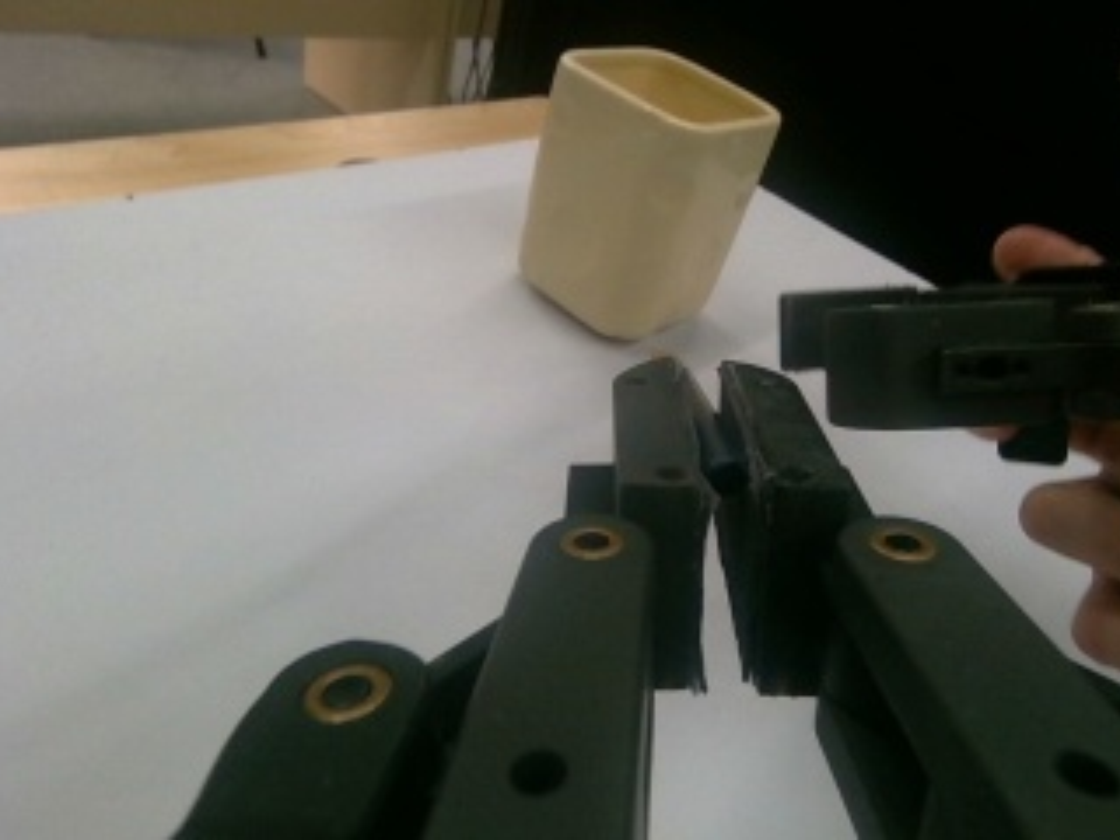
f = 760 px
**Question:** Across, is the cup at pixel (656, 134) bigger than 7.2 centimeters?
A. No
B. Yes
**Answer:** B

